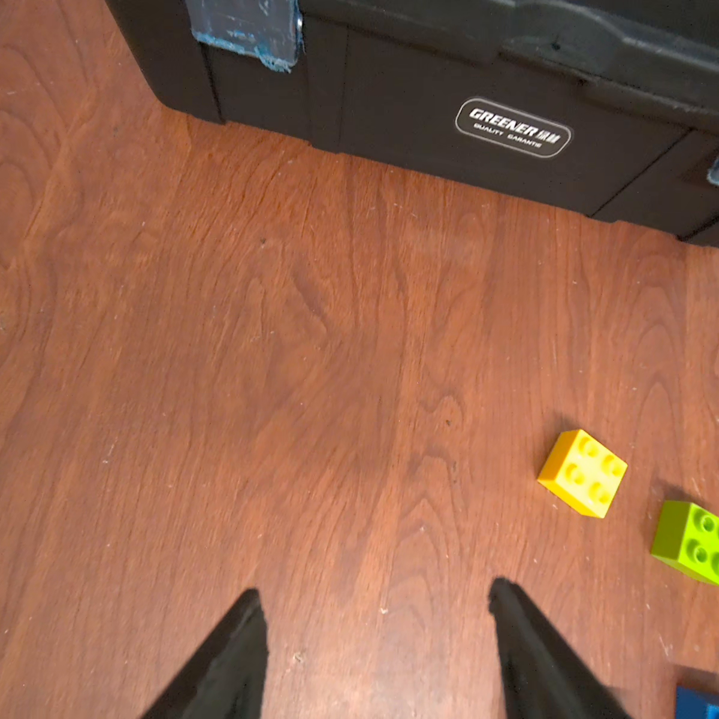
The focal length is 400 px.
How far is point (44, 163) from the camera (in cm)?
22.1
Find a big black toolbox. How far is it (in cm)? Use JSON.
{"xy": [567, 103], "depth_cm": 18.3}
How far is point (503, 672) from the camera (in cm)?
8.9
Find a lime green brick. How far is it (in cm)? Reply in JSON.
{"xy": [699, 540], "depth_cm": 21.7}
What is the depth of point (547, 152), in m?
0.215
